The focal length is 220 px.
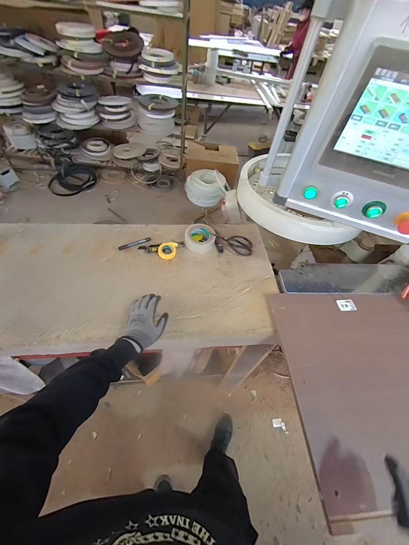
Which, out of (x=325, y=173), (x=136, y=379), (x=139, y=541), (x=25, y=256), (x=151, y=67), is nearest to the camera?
(x=139, y=541)

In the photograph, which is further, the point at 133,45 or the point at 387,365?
the point at 133,45

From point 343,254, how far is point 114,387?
154.9 cm

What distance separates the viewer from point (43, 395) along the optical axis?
15.30 inches

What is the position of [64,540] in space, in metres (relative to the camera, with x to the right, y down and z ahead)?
(-0.154, 0.295, 0.243)

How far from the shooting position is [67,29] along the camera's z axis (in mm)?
1685

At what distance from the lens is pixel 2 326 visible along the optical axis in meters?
0.642

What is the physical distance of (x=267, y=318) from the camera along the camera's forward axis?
0.726 meters

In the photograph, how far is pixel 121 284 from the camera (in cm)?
76.5

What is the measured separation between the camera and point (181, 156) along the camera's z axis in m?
2.602

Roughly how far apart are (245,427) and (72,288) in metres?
1.306

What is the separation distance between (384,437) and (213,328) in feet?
1.659

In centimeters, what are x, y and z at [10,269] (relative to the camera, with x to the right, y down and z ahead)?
(-65.8, -0.9, 75.1)

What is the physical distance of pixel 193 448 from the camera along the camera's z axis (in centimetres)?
128.9

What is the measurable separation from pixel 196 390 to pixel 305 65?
1.541 metres

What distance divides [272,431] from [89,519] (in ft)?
4.572

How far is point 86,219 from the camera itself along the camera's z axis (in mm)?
2166

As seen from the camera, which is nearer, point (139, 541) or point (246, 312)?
point (139, 541)

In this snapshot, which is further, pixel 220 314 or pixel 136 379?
pixel 136 379

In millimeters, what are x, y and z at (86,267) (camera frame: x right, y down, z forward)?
(-432, -18, 812)

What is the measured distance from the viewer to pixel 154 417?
1341mm

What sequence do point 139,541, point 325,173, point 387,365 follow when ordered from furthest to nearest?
point 387,365, point 325,173, point 139,541

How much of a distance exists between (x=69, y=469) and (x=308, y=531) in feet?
4.189
